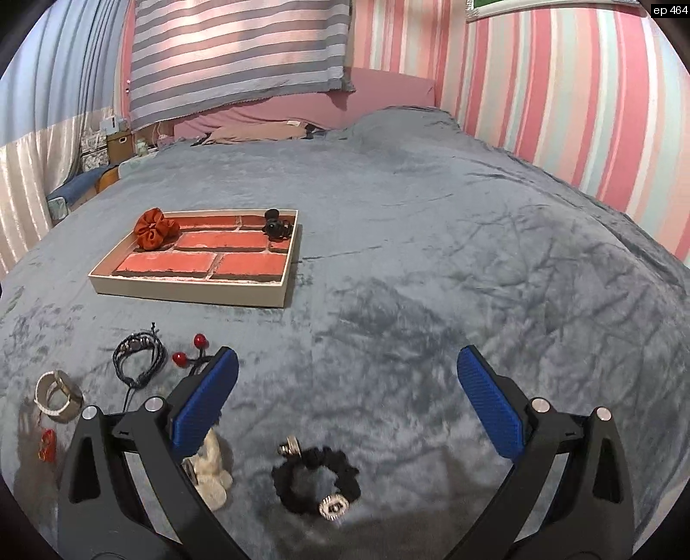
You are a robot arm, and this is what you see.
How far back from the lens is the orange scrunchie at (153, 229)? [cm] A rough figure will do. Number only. 40
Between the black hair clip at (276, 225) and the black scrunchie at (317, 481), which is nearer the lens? black scrunchie
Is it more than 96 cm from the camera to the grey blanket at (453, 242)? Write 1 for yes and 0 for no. 0
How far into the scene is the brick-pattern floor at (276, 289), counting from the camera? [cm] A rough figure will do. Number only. 30
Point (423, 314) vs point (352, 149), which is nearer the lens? point (423, 314)
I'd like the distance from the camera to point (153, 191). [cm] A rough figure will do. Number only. 66
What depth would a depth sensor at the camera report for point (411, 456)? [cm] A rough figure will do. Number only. 18
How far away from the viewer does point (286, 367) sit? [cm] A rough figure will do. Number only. 25
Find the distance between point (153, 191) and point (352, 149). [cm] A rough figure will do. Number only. 94
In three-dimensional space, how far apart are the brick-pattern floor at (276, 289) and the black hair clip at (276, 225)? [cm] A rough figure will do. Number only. 17
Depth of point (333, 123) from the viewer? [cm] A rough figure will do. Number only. 165
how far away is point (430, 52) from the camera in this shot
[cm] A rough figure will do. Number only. 146
